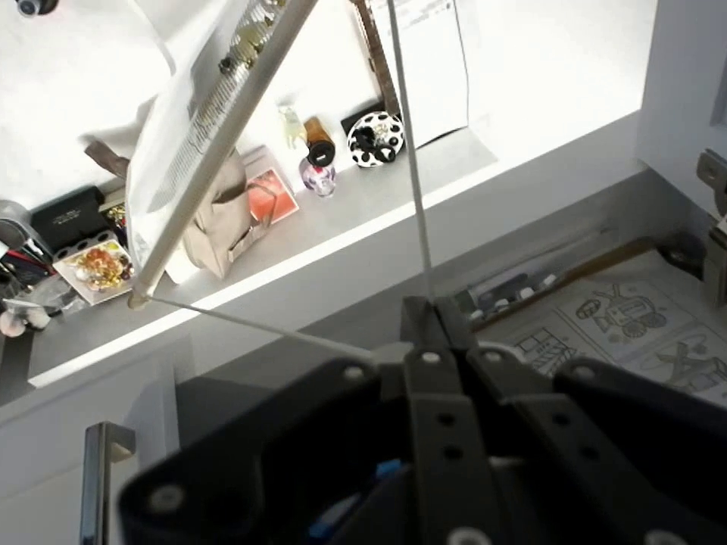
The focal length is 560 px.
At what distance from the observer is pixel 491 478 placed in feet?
0.277

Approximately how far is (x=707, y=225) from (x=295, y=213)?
0.638 meters

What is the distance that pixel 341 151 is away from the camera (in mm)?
952

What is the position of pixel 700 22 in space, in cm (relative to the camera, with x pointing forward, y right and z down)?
(31.2, 18.0, -13.5)

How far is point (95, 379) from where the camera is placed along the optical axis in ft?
1.322

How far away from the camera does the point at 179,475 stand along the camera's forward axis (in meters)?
0.088

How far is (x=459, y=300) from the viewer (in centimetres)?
42.1

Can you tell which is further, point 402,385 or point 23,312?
point 23,312

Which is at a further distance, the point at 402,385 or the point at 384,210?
the point at 384,210

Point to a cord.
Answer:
(412,151)

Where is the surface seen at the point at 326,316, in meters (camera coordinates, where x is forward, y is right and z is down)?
(0.400, -0.027, 0.032)

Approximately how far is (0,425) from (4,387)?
54.2cm

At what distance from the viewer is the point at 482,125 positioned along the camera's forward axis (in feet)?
2.950

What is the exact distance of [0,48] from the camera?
0.685 meters

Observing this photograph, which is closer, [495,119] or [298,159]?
[495,119]

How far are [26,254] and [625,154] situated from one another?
2.739ft

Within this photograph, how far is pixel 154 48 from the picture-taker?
2.453 ft

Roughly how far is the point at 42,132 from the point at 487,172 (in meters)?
0.666
